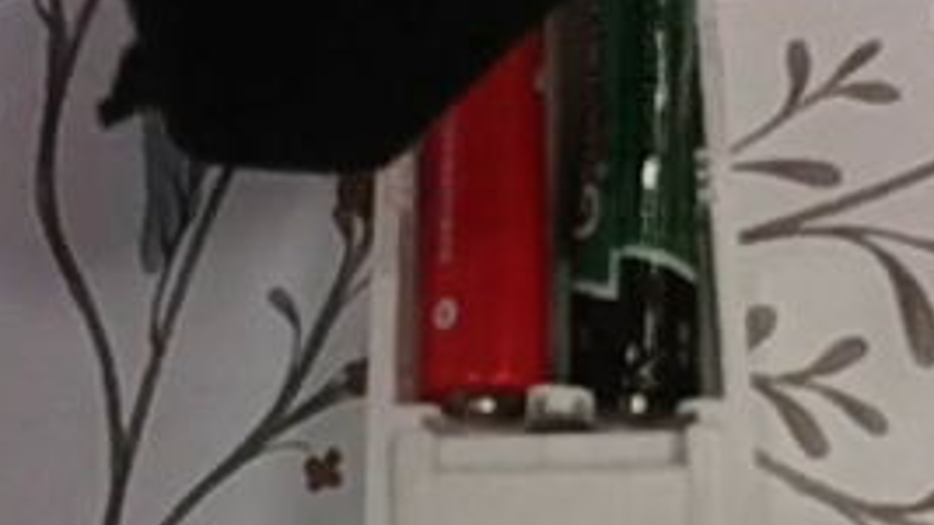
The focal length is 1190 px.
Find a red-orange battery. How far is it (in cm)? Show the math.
Location: (484, 162)
Edge pixels: (418, 224), (547, 224)
Size in the image = 547 - 418 = 129 px
Real size: about 1.0 cm
Depth = focal length * real size / size in the image = 1190 * 1.0 / 129 = 9.2 cm
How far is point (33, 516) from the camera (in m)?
0.108
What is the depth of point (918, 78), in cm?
12.1
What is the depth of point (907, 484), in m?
0.109
